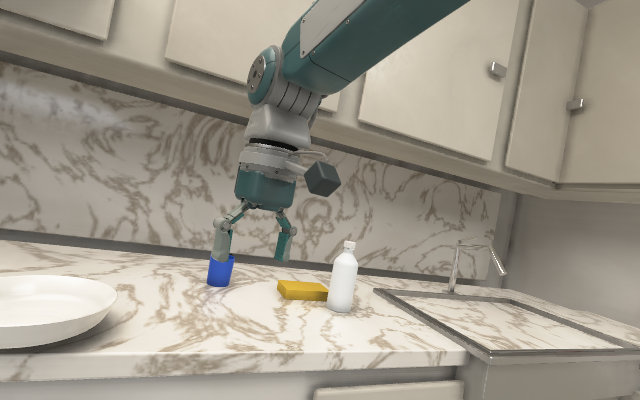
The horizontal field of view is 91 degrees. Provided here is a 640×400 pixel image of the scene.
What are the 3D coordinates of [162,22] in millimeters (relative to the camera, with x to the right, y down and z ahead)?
(-425, -479, 847)

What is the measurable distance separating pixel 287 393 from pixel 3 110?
49.97 inches

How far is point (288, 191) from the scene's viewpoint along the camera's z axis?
35.1 centimetres

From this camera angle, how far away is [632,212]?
1540 mm

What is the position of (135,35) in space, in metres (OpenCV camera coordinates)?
(-0.485, -0.433, 0.825)

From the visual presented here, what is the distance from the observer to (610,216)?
161.7cm

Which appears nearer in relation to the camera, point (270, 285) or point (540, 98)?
point (270, 285)

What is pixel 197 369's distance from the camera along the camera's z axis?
51.8 centimetres

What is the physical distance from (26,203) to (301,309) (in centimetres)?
103.1

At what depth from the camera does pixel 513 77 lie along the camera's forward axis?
1360 mm

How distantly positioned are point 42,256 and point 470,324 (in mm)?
1240

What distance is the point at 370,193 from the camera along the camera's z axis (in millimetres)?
1590

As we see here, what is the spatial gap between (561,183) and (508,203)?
2.031 feet

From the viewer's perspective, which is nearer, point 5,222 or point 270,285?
point 270,285

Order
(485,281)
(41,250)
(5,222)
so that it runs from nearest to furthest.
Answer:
(41,250), (5,222), (485,281)

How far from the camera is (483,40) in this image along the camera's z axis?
124.7 centimetres

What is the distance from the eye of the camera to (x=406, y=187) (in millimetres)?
1672

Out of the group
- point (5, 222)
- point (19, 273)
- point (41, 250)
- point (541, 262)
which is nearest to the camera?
point (19, 273)

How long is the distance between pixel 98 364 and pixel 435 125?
117.0 centimetres

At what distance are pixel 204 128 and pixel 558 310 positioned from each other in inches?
69.32

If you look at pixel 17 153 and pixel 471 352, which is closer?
pixel 471 352

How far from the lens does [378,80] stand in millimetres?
1077

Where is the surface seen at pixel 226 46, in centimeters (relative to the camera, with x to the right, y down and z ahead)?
(-26.4, -43.3, 88.6)
